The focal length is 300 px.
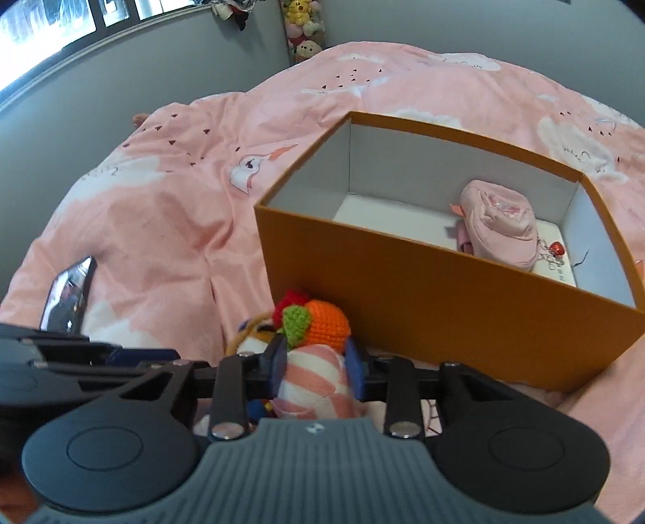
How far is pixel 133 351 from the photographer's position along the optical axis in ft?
0.50

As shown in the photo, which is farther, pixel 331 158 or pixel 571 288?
pixel 331 158

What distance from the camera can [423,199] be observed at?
1.179ft

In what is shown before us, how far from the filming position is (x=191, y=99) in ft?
4.28

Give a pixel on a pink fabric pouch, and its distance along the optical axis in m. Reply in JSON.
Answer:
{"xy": [502, 230], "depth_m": 0.259}

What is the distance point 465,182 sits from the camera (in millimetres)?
319

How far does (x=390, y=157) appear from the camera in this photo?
0.34 metres

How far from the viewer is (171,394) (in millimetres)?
69

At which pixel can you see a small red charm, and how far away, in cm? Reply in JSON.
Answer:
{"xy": [556, 248], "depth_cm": 25.7}

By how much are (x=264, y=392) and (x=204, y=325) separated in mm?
163

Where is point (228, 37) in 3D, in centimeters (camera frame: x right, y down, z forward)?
(-51.1, -134.7, 129.8)

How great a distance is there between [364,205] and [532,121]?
14.72 inches

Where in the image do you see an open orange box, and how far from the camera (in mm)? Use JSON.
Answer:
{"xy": [444, 291], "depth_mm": 167}

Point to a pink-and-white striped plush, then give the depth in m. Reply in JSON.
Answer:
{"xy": [317, 387], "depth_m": 0.129}

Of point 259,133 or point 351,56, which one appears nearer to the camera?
point 259,133

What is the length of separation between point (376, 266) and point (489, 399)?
11.3 centimetres

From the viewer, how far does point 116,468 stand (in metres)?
0.04

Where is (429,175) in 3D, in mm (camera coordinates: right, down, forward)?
(134, -115, 331)

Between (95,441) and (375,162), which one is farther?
(375,162)

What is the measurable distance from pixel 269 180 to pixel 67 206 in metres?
0.27

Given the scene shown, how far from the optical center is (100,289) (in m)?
0.22
